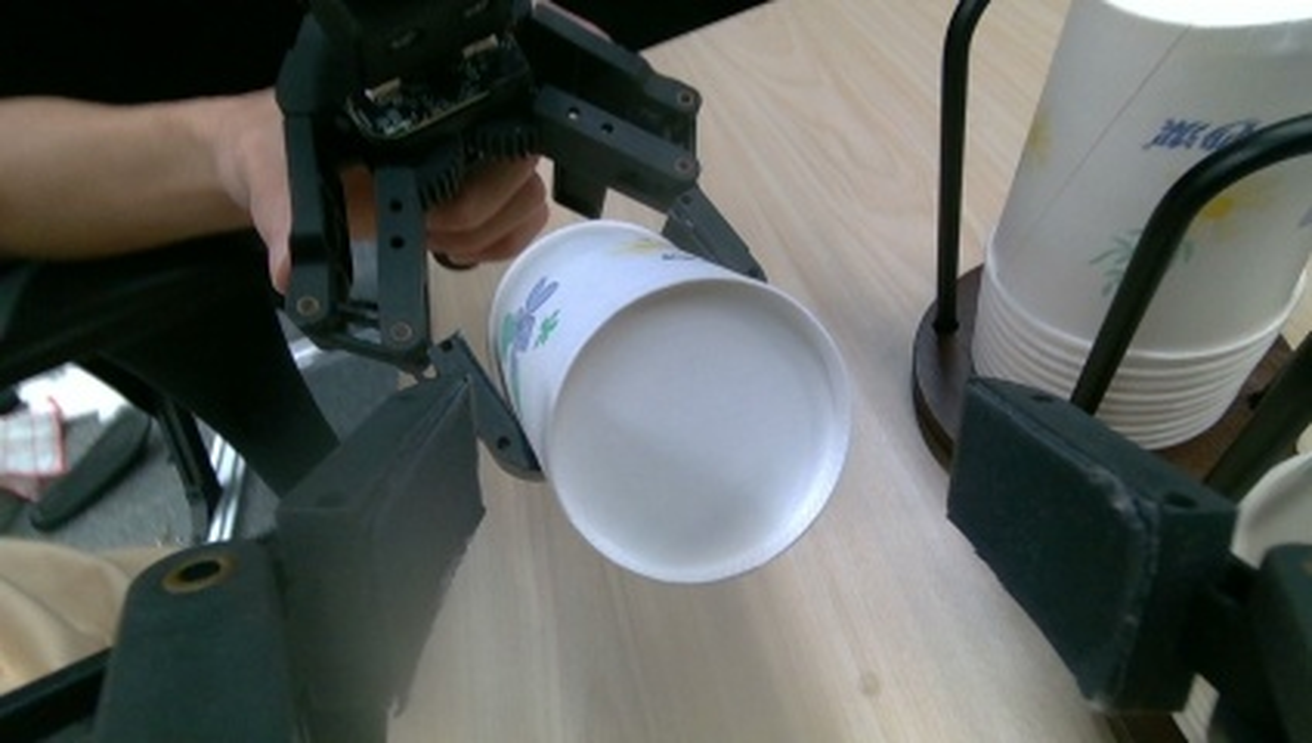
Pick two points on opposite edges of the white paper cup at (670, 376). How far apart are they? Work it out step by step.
Real size ≈ 4.9 cm
Endpoints: (595, 543), (720, 267)
Apparent size = √((720 − 595)² + (543 − 267)²) = 303 px
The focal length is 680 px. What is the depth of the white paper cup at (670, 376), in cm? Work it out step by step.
Distance from the camera = focal length × real size ÷ apparent size = 680 × 4.9 ÷ 303 = 11.0 cm
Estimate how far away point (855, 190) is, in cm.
31.4
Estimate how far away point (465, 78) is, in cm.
17.4
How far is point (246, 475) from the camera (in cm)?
125.7
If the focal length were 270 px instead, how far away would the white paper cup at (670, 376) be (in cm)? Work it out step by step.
Distance from the camera = focal length × real size ÷ apparent size = 270 × 4.9 ÷ 303 = 4.4 cm
